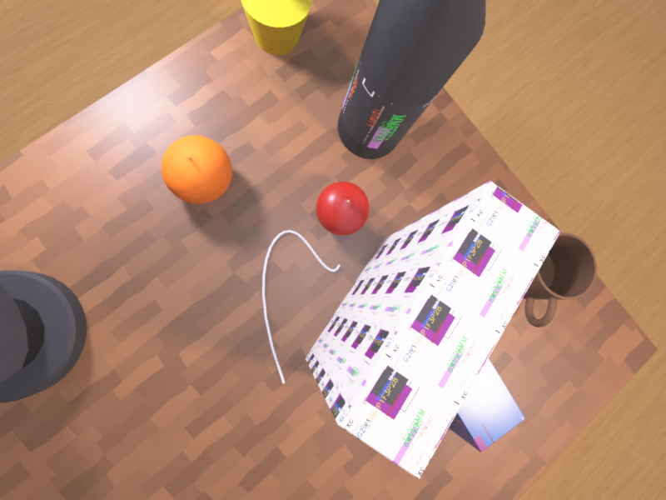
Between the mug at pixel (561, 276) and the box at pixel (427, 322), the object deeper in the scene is the mug.
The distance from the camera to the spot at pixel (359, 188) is 49.5 cm.
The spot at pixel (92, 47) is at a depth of 128.6 cm.
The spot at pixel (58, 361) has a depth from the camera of 44.3 cm.
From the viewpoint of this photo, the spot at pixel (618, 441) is 137.6 cm away.
